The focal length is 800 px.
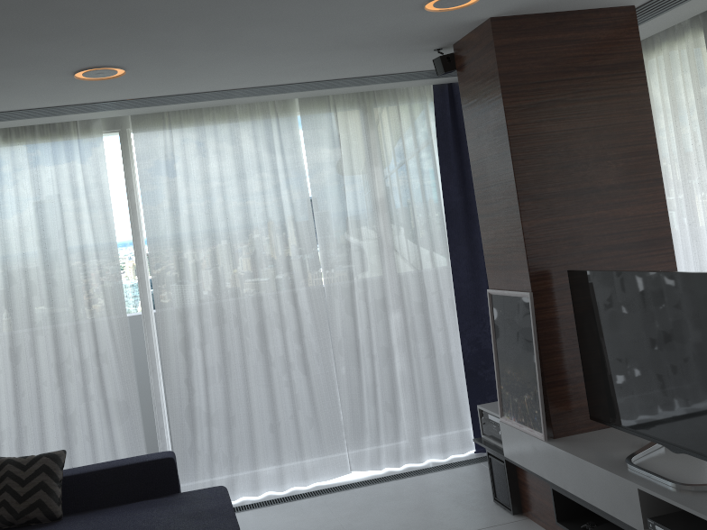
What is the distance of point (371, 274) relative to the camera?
5.48 meters

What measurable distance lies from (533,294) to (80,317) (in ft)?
9.33

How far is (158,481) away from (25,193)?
78.5 inches

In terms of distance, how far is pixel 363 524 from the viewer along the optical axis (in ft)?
14.9

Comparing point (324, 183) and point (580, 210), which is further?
point (324, 183)

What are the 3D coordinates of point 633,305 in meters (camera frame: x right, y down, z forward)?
(1.15, 0.16, 3.36)

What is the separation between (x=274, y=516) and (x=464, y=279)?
6.59ft

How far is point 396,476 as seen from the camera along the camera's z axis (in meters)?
5.34

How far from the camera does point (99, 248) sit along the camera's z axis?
5.04m

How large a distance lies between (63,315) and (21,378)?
0.45 metres

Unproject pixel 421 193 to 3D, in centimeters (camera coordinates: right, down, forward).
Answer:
(47, -50, 553)

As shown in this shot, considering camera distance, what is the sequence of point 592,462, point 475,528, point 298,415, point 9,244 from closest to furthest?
point 592,462 < point 475,528 < point 9,244 < point 298,415

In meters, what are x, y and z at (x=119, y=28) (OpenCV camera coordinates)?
(-0.95, -0.96, 3.12)

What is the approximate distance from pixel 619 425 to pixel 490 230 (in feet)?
3.82

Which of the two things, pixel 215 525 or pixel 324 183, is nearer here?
pixel 215 525

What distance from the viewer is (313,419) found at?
532 centimetres

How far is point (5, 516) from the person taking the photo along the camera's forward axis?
163 inches

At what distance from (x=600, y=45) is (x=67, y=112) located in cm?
299

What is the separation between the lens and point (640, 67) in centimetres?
403

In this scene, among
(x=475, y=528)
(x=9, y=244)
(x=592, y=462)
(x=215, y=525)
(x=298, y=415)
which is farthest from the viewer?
(x=298, y=415)

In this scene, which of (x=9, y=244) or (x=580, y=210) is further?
(x=9, y=244)

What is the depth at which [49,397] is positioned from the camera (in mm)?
5011

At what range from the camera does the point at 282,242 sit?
527 cm
